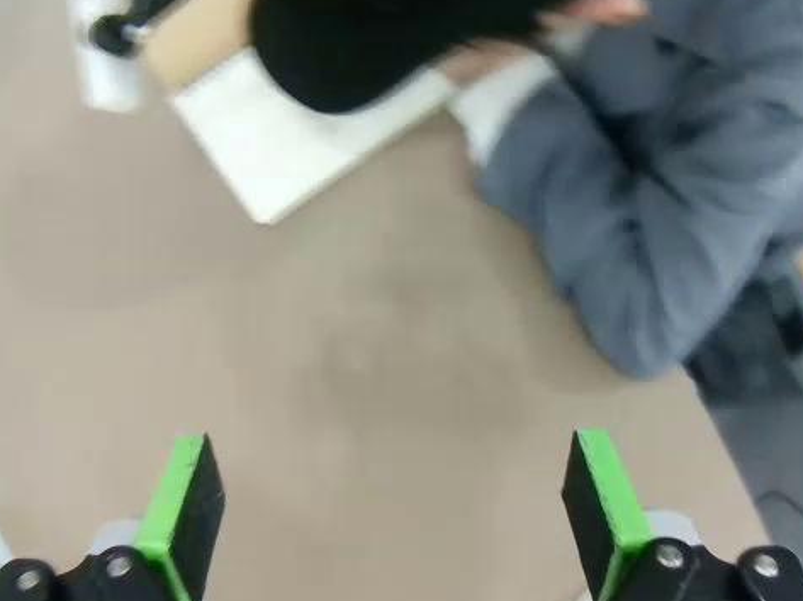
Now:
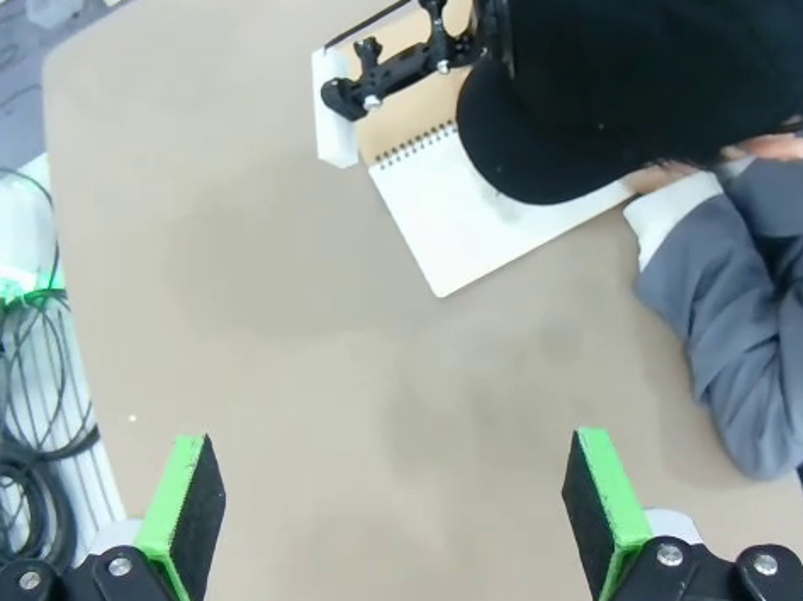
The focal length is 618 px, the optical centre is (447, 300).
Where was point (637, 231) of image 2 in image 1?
[464, 125]
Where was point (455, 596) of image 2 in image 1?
[332, 546]
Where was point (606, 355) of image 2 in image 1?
[451, 263]
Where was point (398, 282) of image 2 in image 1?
[219, 216]
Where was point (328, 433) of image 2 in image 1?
[169, 390]
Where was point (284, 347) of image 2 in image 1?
[112, 304]
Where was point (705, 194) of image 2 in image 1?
[539, 80]
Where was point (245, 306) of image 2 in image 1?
[69, 268]
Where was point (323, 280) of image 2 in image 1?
[143, 227]
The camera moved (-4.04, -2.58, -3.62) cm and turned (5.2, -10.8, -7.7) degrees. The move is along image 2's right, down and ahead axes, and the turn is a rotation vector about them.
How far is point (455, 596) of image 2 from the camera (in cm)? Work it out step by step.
In image 1: (332, 546)
Lens distortion: too large to triangulate
Depth ≈ 48.1 cm
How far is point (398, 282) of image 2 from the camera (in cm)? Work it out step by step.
In image 1: (219, 216)
Lens distortion: too large to triangulate
Depth ≈ 53.7 cm
